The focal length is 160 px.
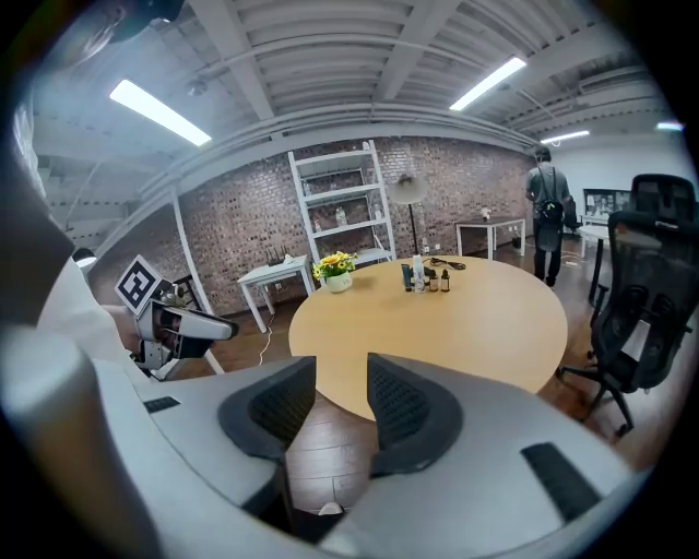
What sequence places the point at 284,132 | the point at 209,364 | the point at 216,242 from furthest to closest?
the point at 216,242, the point at 284,132, the point at 209,364

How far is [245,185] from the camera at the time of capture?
85.04 inches

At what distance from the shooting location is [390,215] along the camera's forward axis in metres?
2.577

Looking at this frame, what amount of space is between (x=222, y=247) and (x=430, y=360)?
10.109ft

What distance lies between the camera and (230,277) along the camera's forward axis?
97.86 inches

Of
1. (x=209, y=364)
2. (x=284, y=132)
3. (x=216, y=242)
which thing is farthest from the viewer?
(x=216, y=242)

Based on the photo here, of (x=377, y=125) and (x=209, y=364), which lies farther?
(x=377, y=125)

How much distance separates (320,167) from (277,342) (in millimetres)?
2241

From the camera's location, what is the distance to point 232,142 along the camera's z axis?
1637mm

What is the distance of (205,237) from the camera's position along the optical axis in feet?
7.398

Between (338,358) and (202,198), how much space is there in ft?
10.699

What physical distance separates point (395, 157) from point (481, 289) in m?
2.736

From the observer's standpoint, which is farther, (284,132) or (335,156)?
(284,132)

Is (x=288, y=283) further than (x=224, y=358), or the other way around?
(x=288, y=283)

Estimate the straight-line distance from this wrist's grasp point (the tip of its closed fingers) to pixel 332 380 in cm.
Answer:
27.9

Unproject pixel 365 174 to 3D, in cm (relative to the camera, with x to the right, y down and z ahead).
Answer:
(30.2, -156.8, 236.6)

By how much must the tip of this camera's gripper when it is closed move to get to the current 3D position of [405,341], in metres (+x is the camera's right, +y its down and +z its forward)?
(0.157, 0.117, 0.278)

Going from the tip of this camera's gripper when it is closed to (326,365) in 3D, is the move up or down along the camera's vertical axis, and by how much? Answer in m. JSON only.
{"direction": "down", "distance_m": 0.170}

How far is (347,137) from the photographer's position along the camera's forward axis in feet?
7.103

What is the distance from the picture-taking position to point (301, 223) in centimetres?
244.4

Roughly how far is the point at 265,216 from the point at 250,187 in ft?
1.775

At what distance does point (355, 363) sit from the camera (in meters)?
0.358

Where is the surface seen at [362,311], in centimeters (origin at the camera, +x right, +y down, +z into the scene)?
(5.6, 13.6, 57.7)

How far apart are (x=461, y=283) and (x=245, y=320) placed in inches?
115.29

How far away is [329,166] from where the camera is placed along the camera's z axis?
1.957 m

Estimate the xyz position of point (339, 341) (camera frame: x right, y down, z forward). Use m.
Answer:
(-0.020, 0.193, 0.450)

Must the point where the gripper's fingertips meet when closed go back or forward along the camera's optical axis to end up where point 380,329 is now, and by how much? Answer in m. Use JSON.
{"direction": "forward", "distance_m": 0.352}
